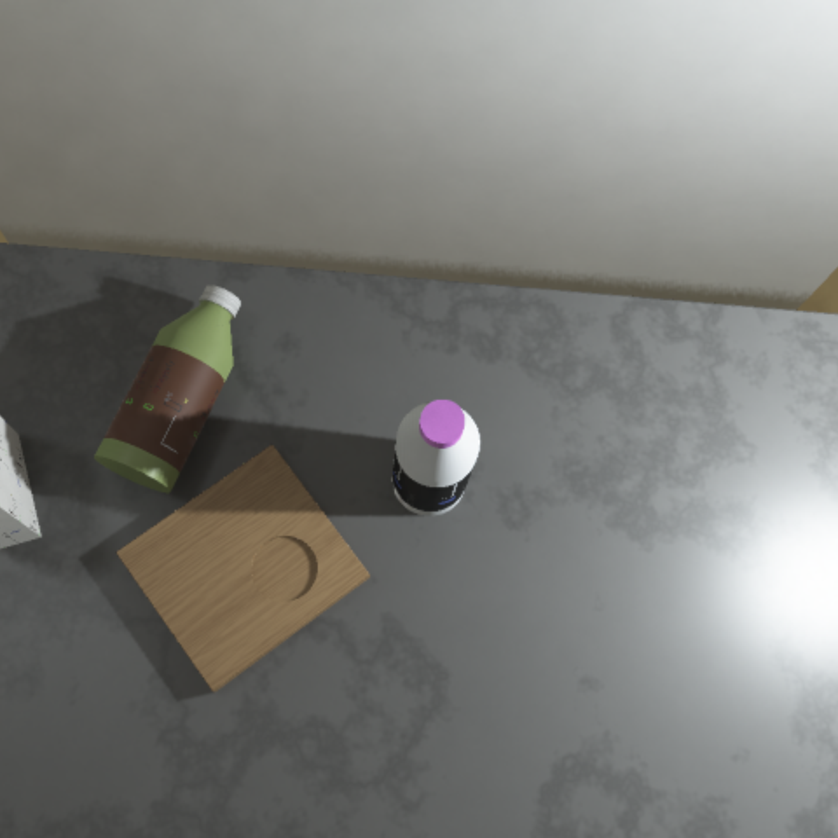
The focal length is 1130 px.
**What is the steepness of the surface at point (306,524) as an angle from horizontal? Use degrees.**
0°

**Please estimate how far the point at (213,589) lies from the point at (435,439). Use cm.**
23 cm

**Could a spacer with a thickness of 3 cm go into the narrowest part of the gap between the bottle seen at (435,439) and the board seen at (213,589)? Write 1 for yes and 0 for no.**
1

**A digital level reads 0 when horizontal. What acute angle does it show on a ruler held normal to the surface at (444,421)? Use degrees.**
90°

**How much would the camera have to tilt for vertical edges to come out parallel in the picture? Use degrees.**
73°

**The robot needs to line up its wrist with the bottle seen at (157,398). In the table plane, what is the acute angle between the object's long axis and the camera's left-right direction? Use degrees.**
68°

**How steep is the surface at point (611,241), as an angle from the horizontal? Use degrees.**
90°

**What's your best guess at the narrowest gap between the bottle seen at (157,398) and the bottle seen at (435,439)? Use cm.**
14 cm

